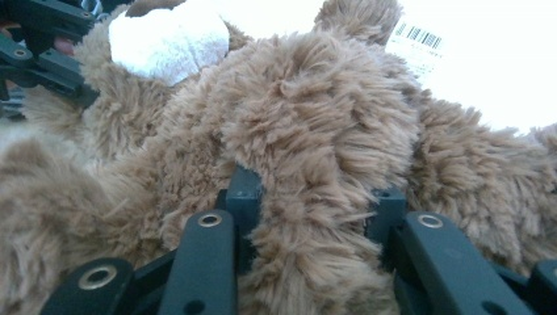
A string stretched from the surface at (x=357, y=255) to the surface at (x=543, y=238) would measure 63 mm.
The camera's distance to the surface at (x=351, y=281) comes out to 74 mm.
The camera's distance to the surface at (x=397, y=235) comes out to 75 mm.
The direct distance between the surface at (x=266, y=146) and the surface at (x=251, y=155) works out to 5 mm.
